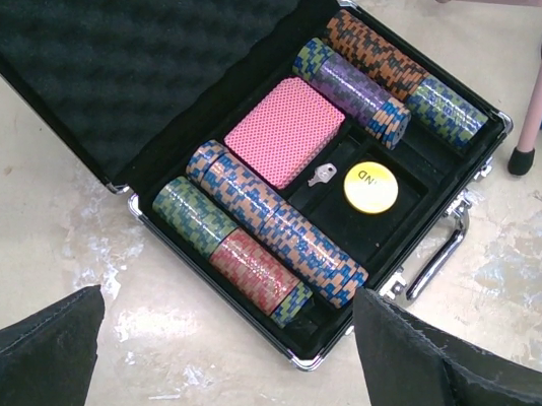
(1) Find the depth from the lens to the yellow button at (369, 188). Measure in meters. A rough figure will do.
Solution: 0.40 meters.
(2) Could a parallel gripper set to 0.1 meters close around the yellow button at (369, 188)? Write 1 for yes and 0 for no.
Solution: 1
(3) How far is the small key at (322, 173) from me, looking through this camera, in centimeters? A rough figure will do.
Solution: 41 centimeters.
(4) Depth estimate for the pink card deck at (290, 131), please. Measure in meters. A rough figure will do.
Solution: 0.40 meters.
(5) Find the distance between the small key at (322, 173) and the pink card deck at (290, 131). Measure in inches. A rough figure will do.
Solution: 2 inches.
